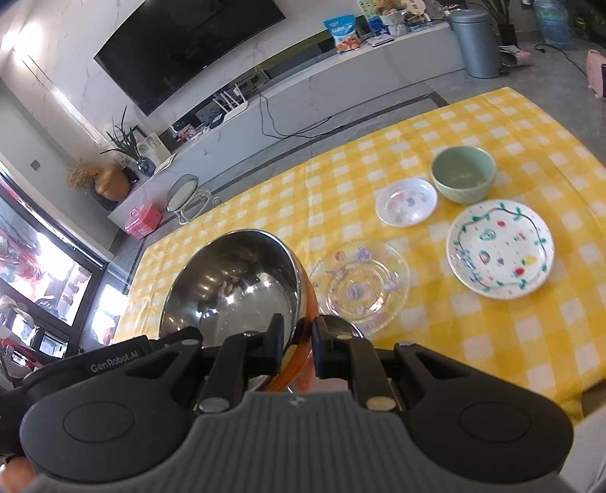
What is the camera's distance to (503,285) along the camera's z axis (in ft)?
0.846

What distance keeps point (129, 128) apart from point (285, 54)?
1318mm

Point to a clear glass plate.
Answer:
(365, 284)

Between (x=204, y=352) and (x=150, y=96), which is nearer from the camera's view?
(x=204, y=352)

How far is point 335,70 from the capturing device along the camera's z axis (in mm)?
1360

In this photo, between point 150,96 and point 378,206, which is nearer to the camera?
point 378,206

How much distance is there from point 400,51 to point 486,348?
5.356 ft

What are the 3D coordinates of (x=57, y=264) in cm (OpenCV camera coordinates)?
(-259.6, 9.4, 223.1)

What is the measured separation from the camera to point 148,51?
4.272ft

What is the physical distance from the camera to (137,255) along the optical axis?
2.049 meters

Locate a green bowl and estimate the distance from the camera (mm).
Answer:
[464,175], 358 mm

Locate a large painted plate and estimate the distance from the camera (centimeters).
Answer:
(499, 248), 28.3 centimeters

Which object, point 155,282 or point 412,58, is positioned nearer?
point 155,282

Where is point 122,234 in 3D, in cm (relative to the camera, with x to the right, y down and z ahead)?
(-175.1, -21.4, 243.2)

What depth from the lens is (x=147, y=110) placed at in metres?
1.647

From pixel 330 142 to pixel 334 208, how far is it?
1.060m

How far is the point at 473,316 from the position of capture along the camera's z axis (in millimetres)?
267

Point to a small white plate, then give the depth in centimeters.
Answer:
[407,200], 40.6 centimeters

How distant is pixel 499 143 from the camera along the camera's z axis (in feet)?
1.209

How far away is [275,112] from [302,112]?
6.43 inches

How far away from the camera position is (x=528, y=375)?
196 millimetres
